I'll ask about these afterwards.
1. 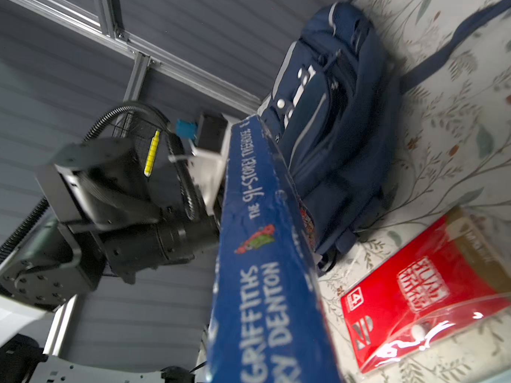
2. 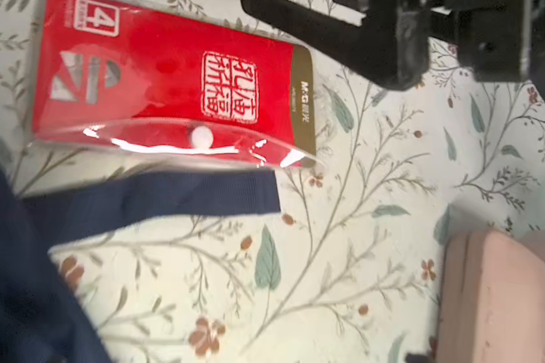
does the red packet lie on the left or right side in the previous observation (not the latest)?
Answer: Right
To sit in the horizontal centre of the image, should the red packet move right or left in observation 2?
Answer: Right
